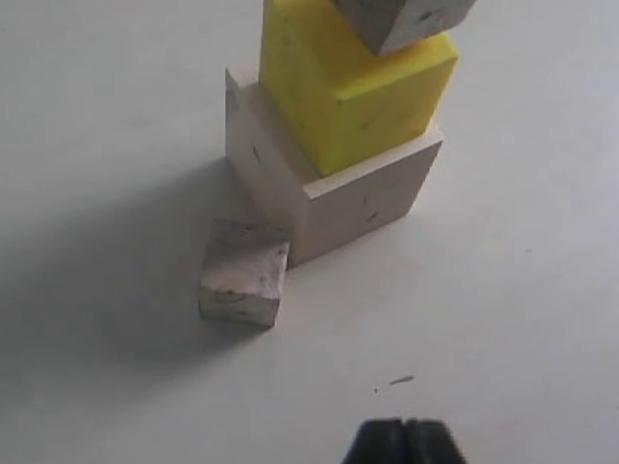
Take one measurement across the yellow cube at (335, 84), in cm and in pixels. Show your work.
Actual span: about 8.1 cm
Edges: (262, 54), (428, 122)
Apparent span = sqrt((428 - 262)^2 + (122 - 54)^2) = 179 px
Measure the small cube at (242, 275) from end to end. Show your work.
Actual span: about 5.2 cm
Edges: (235, 322), (251, 224)
Apparent span = sqrt((251 - 235)^2 + (322 - 224)^2) = 99 px
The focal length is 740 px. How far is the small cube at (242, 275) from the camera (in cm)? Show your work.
Depth = focal length * actual span / apparent span = 740 * 5.2 / 99 = 38.9 cm
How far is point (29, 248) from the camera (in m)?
0.38
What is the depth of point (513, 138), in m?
0.48
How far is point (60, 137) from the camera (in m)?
0.41
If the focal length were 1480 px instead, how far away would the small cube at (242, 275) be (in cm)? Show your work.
Depth = focal length * actual span / apparent span = 1480 * 5.2 / 99 = 77.7 cm
